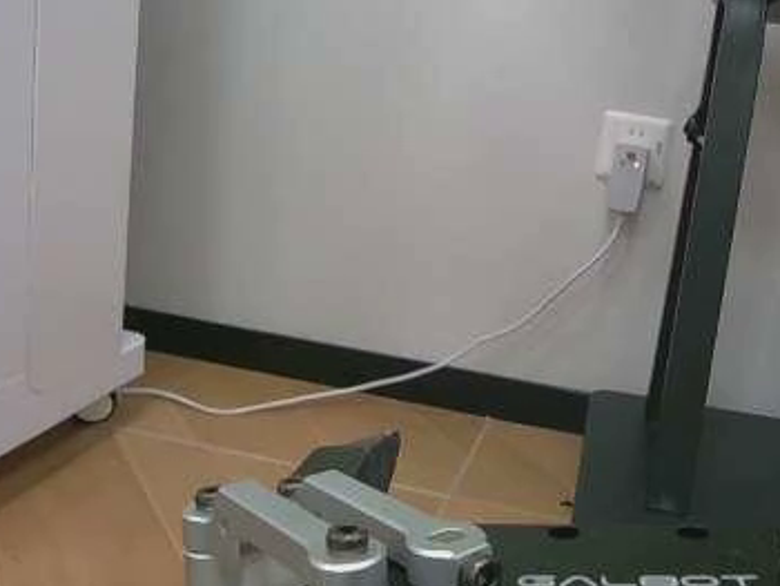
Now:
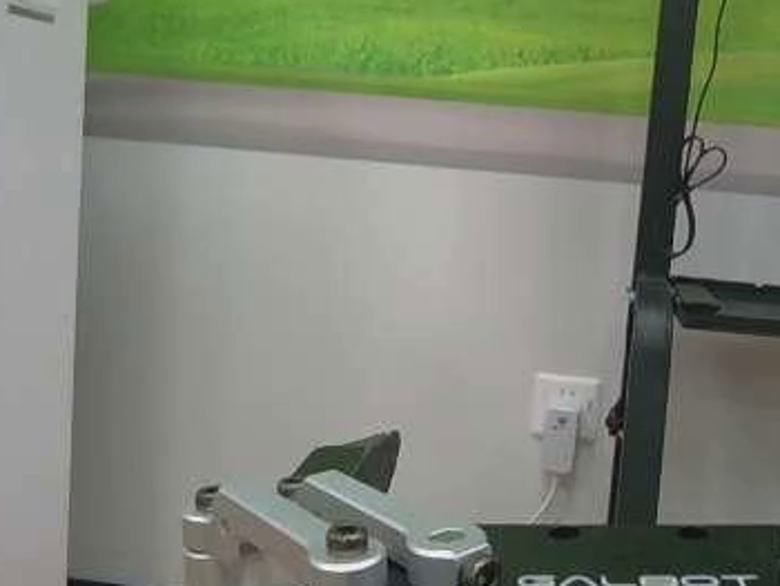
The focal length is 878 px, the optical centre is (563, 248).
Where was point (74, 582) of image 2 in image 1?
[130, 308]
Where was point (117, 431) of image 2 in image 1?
[175, 156]
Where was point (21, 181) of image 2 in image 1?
out of view
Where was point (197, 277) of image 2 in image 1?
out of view
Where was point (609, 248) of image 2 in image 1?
out of view
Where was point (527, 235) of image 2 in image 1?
out of view
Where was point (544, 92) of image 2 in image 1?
out of view
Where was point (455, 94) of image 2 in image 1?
out of view
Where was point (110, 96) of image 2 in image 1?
out of view
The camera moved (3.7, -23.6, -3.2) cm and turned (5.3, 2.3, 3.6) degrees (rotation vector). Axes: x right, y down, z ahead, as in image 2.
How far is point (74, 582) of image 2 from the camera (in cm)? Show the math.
In image 1: (130, 308)
Lens distortion: small
Corrected for the turn = (130, 308) rotated by (-5.3, -2.3, -3.6) degrees = (87, 422)
Shift in y = 422 - 582 = -160 px
Pixels from centre = 422 - 248 = 174 px
Depth = (focal length × move down - pixels from centre × move ahead) / shift = (878 × (-23.6) - 174 × (-3.2)) / (-160) = (-20720.8 - (-556.8)) / (-160) = -20164 / (-160) = 126.0 cm
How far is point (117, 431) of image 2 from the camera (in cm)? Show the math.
In image 1: (175, 156)
Lens distortion: small
Corrected for the turn = (175, 156) rotated by (-5.3, -2.3, -3.6) degrees = (131, 263)
Shift in y = 263 - 431 = -168 px
Pixels from centre = 263 - 248 = 15 px
Depth = (focal length × move down - pixels from centre × move ahead) / shift = (878 × (-23.6) - 15 × (-3.2)) / (-168) = (-20720.8 - (-48)) / (-168) = -20672.8 / (-168) = 123.1 cm
